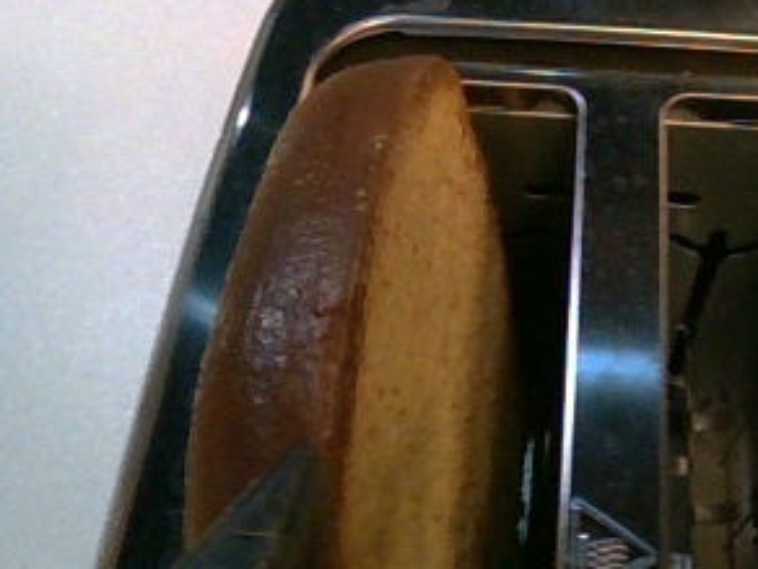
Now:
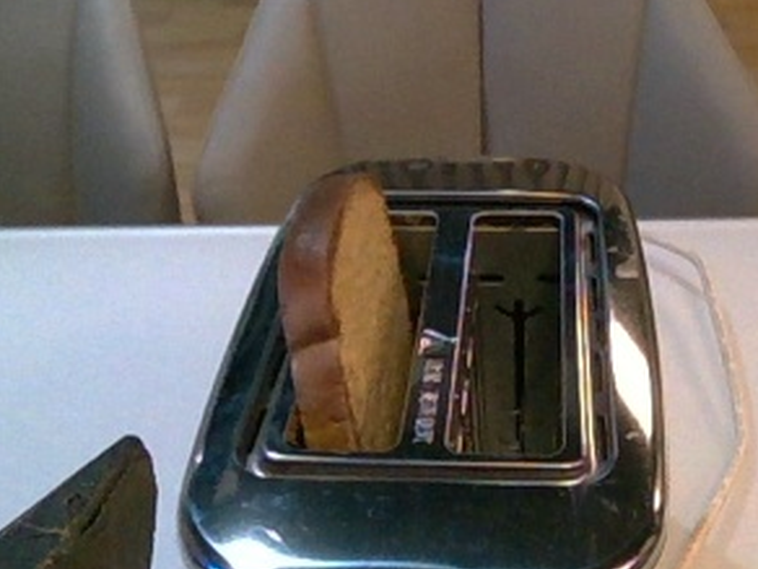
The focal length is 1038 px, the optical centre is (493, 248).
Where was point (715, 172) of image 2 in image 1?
out of view
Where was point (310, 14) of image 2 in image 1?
out of view
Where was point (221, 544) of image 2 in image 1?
out of view
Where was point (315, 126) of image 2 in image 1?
out of view
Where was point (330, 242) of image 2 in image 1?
[332, 420]
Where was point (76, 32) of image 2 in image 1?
out of view
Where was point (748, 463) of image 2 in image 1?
out of view
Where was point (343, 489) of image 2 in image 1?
out of view
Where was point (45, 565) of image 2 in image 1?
on the gripper
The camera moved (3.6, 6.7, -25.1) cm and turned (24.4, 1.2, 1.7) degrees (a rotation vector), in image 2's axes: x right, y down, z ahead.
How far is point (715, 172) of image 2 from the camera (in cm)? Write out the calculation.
Same point in image 1: out of view, so can't triangulate
Depth by eye ≈ 87.2 cm
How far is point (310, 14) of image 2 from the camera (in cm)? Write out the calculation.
Same point in image 1: out of view, so can't triangulate
Depth by eye ≈ 88.1 cm
